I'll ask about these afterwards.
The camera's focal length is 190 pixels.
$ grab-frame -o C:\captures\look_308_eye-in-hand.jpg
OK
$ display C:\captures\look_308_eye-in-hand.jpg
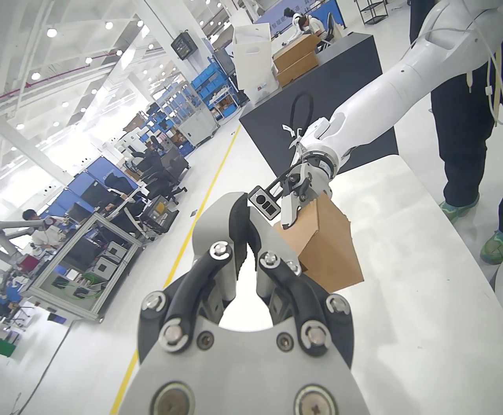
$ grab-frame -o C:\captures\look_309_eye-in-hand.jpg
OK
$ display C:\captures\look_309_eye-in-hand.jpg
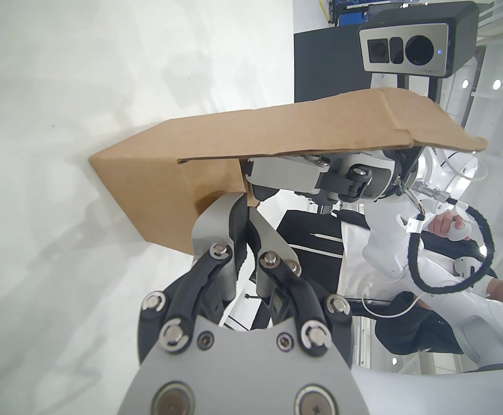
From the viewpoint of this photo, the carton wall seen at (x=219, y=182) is 0.11 m away.
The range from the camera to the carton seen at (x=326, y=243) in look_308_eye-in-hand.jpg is 0.19 m.
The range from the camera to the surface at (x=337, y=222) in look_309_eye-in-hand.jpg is 0.79 m.
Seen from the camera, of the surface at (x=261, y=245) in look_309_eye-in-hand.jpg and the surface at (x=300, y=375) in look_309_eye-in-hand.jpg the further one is the surface at (x=261, y=245) in look_309_eye-in-hand.jpg.
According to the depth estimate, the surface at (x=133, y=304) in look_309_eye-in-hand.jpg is 0.16 m from the camera.
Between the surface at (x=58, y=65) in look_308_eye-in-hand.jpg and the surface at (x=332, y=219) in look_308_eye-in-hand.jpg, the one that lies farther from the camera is the surface at (x=58, y=65) in look_308_eye-in-hand.jpg.
